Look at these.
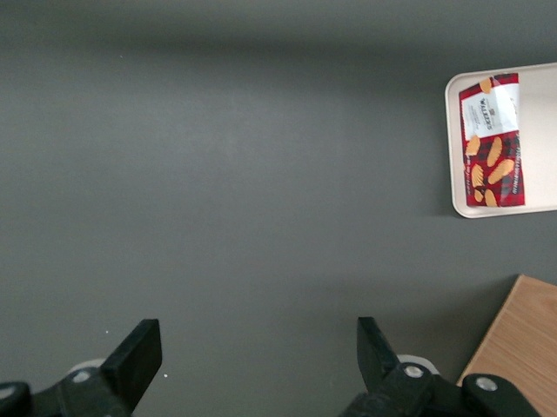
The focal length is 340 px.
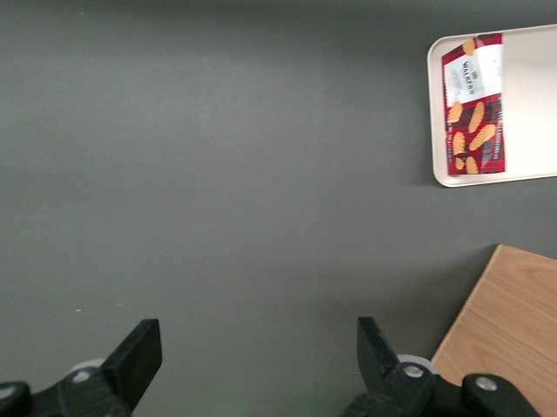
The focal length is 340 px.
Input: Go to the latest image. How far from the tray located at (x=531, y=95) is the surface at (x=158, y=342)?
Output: Approx. 73.2 centimetres.
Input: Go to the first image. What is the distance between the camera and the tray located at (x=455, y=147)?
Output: Approx. 62.7 centimetres.
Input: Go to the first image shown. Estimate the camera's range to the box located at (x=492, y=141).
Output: Approx. 54.9 centimetres.
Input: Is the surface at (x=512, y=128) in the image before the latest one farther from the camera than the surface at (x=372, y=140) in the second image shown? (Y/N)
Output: N.
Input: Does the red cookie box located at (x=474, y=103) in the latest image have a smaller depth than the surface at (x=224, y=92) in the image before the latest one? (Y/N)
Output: Y.
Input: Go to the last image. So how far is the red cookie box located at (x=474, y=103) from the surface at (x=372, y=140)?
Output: Approx. 16.9 centimetres.
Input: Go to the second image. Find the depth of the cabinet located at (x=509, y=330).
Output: Approx. 53.5 centimetres.
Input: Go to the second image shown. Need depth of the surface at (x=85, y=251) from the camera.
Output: Approx. 64.6 centimetres.
